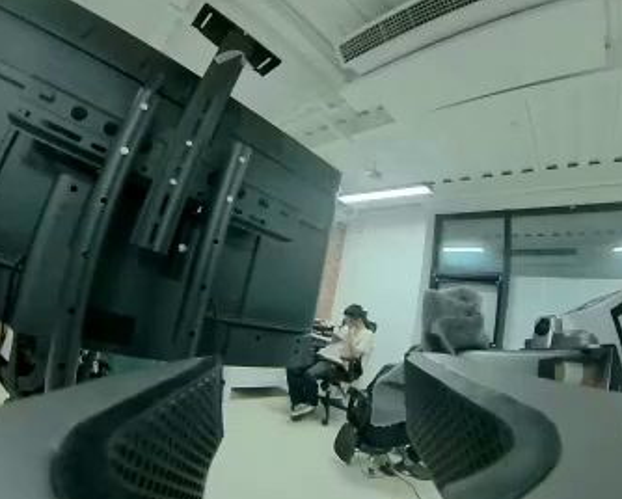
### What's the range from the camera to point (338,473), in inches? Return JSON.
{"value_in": 70.0}

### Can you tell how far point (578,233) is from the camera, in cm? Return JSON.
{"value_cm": 260.1}

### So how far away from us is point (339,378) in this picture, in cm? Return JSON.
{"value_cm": 287.4}

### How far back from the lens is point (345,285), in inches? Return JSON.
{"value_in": 167.3}

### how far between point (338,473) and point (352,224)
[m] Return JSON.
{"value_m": 3.477}

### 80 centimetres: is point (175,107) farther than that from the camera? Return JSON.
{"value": false}

